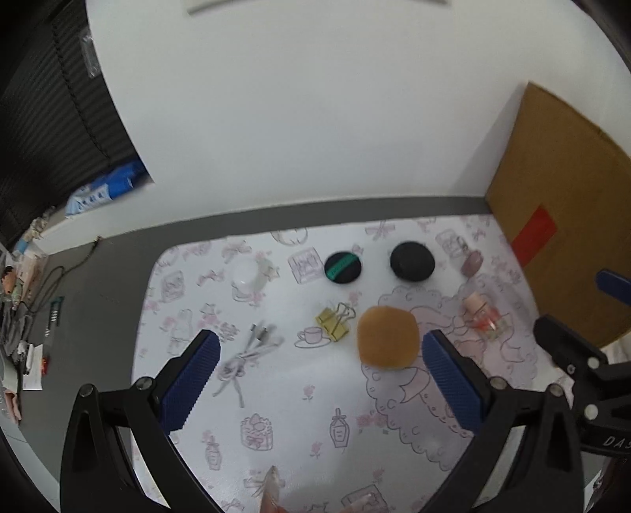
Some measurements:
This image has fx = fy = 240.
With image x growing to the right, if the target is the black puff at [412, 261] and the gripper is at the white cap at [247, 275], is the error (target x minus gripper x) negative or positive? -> Positive
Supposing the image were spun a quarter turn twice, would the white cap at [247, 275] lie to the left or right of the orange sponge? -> Right
